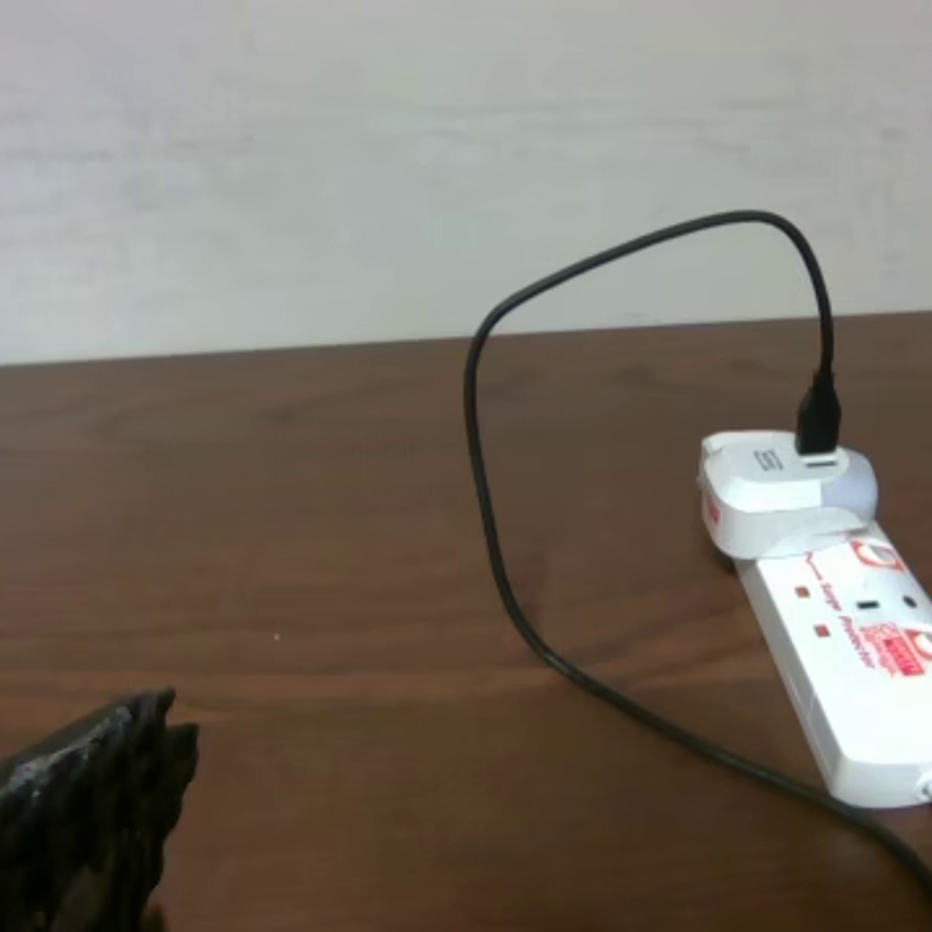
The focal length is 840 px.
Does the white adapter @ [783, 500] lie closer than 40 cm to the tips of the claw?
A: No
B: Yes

B

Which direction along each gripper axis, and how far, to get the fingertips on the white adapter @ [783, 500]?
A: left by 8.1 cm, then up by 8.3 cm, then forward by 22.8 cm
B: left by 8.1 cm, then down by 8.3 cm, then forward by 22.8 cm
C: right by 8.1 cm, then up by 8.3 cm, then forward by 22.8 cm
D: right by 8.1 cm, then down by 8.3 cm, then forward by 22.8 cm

D

